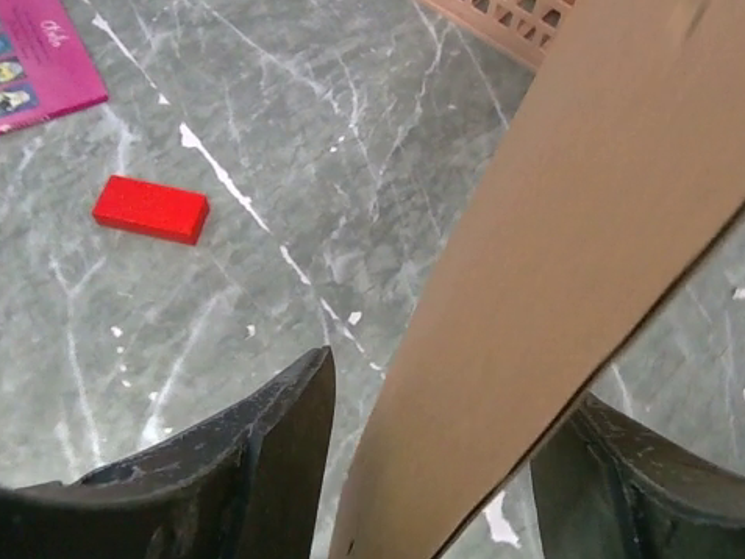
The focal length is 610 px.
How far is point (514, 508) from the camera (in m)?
0.320
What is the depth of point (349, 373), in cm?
33.9
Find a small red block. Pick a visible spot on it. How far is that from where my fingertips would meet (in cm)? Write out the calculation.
Where the fingertips would meet: at (439, 368), depth ≈ 14.9 cm
Small red block: at (131, 205), depth ≈ 35.0 cm
Ahead = object depth − fingertip depth = 35.0 − 14.9 = 20.1 cm
Right of the fingertips ≈ -17.5 cm
Down from the fingertips ≈ -6.8 cm
Total distance = √(ahead² + right² + down²) = √(20.1² + (-17.5)² + (-6.8)²) = 27.5 cm
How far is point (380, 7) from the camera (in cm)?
47.1
